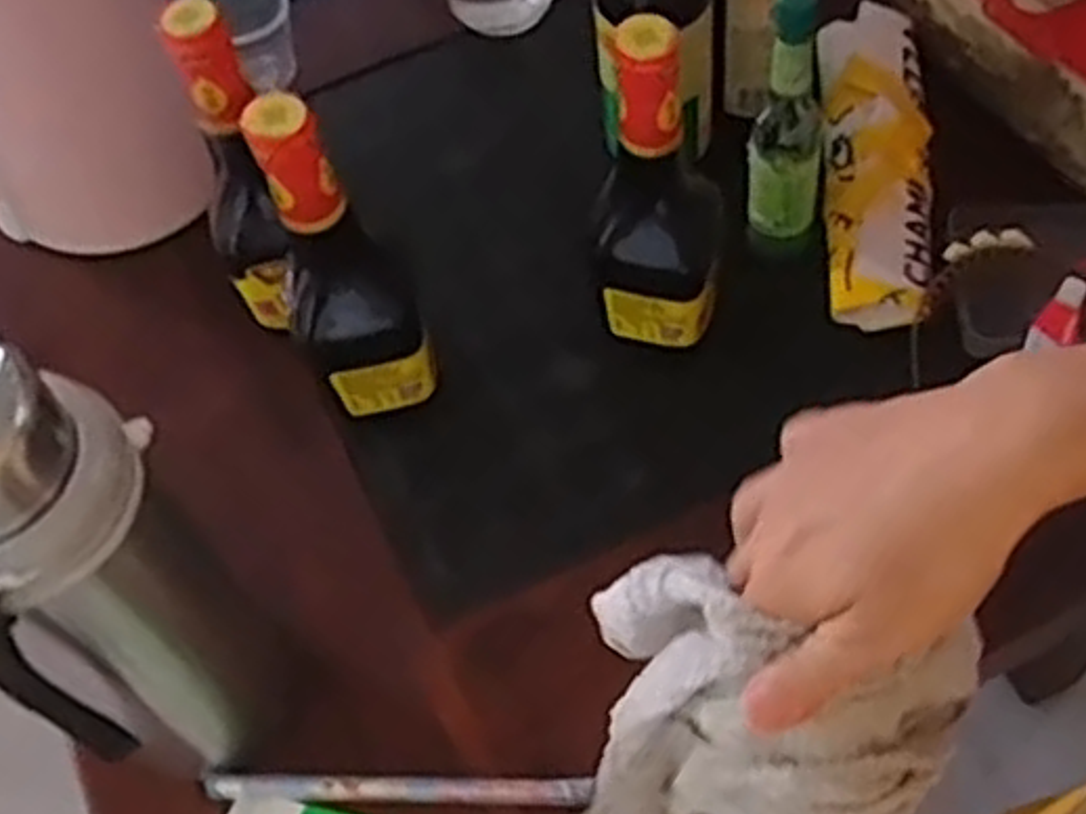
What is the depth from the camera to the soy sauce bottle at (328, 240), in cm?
63.7
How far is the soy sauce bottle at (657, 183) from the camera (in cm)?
64.6
